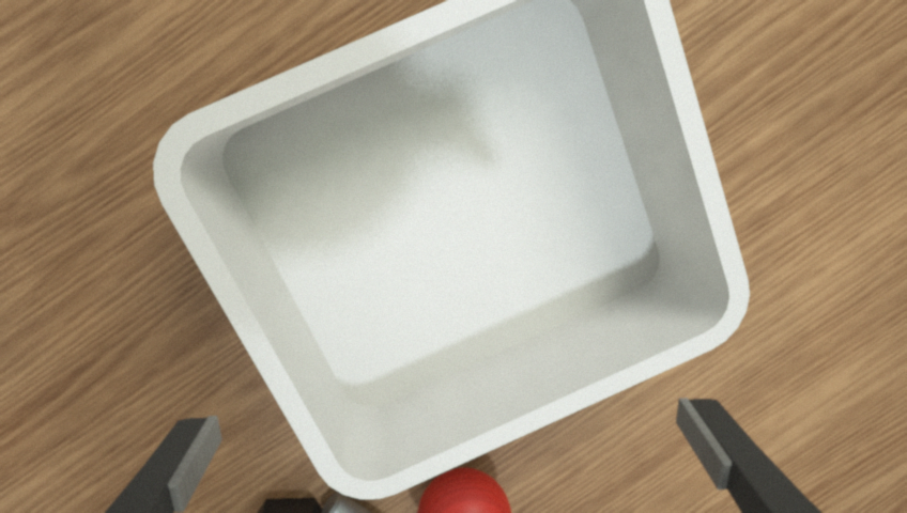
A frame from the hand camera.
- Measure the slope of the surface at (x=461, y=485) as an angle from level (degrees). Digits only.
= 77
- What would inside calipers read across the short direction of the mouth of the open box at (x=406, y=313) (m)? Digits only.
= 0.11
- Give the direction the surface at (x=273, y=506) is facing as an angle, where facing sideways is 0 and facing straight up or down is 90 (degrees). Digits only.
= 0
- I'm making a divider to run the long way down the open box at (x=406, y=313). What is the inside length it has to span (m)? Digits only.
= 0.13
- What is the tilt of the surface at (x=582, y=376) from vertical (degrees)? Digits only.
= 0
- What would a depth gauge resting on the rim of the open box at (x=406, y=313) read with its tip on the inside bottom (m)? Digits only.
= 0.04
